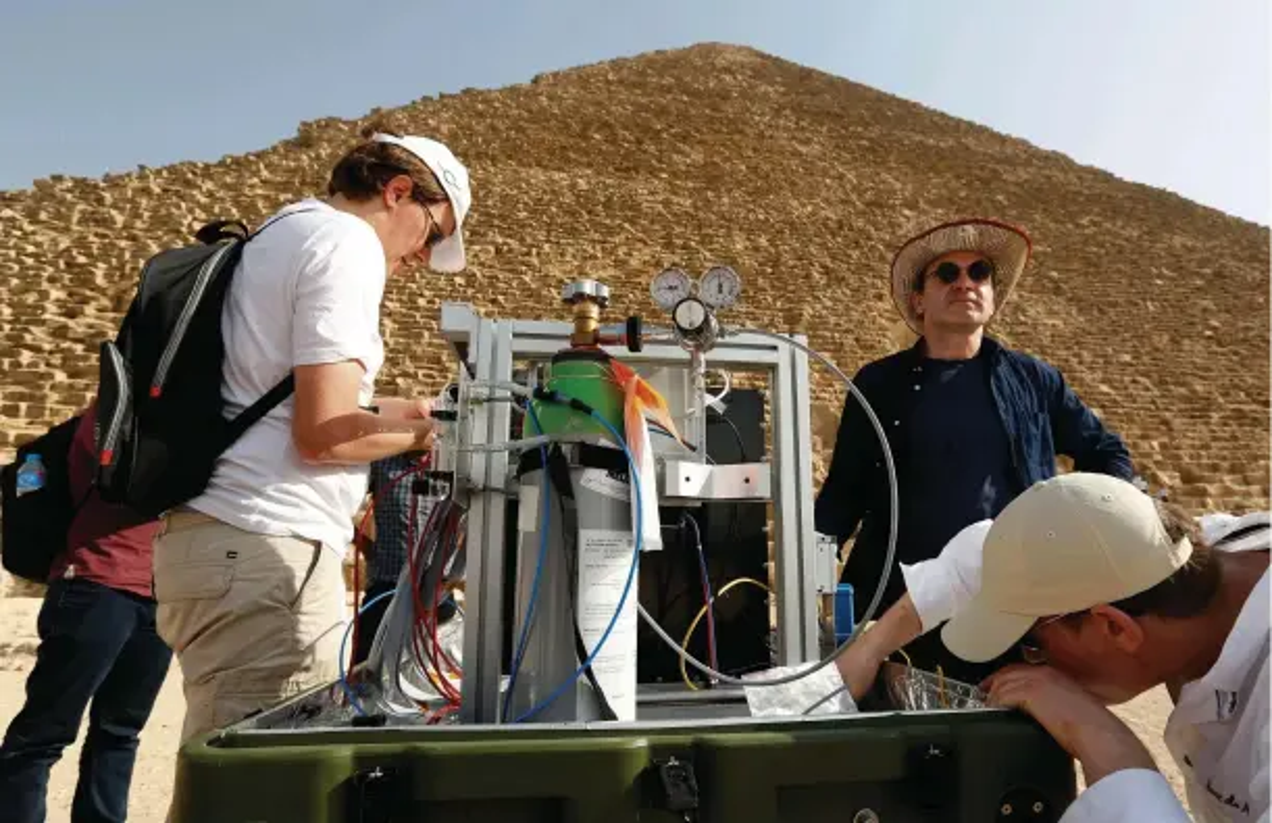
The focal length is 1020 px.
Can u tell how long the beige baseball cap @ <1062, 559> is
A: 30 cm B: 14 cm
A: 30 cm
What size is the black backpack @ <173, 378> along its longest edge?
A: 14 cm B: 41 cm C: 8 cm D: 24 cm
B: 41 cm
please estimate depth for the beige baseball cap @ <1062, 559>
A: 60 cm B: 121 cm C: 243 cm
B: 121 cm
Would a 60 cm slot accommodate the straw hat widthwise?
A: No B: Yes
B: Yes
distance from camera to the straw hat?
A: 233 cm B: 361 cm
A: 233 cm
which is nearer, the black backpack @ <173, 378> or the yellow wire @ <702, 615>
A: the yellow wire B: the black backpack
B: the black backpack
